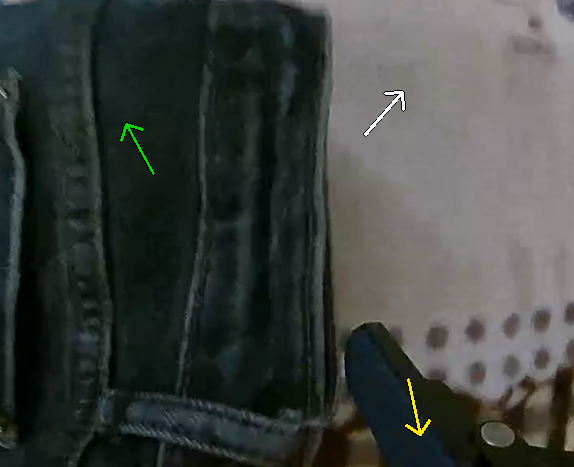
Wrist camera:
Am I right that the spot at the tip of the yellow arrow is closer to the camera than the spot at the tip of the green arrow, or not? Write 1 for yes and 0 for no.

1

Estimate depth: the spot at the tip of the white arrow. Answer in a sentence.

The camera's distance to the spot at the tip of the white arrow comes out to 19.5 cm.

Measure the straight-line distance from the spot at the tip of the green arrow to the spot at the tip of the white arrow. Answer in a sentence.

Measured in 3D, the distance from the spot at the tip of the green arrow to the spot at the tip of the white arrow is 11.4 cm.

